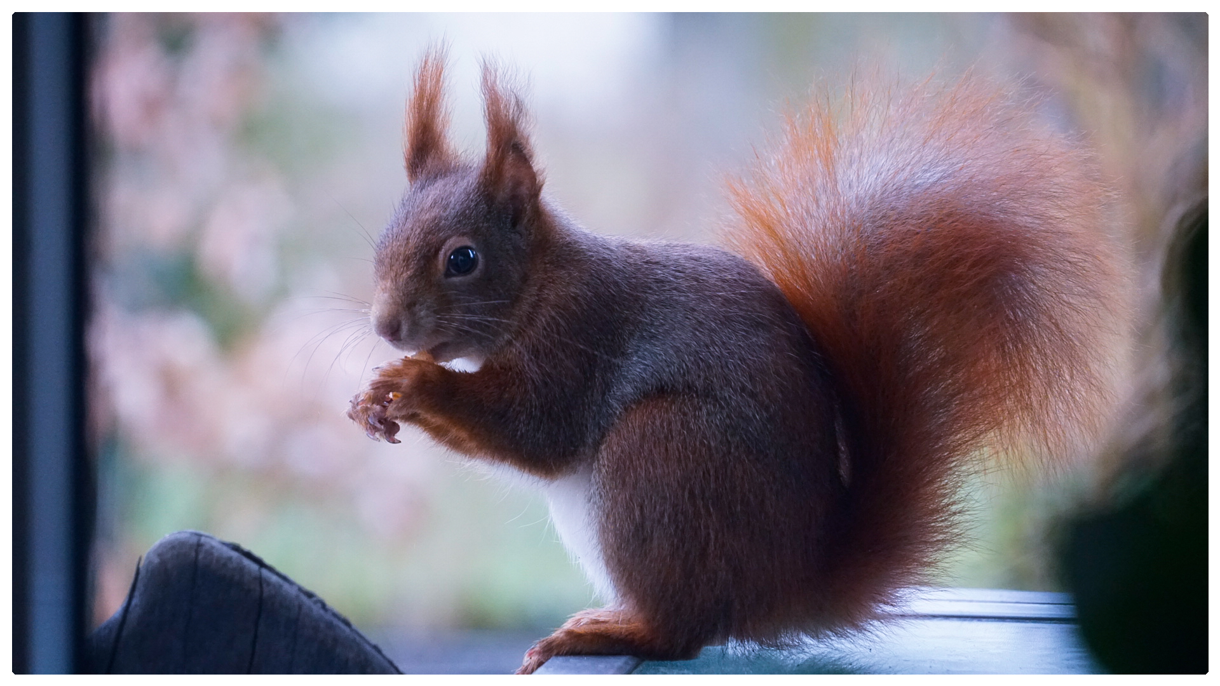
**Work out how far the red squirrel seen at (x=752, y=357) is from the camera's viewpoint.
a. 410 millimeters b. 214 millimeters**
a.

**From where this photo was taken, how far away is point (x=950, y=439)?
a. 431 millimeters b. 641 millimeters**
a.

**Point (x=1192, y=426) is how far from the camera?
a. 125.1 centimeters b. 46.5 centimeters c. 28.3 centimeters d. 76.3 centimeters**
b.

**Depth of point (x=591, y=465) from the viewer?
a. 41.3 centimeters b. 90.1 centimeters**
a.

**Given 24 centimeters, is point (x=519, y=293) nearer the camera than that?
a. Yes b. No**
b.

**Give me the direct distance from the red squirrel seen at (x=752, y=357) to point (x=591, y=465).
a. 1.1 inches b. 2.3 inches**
b.

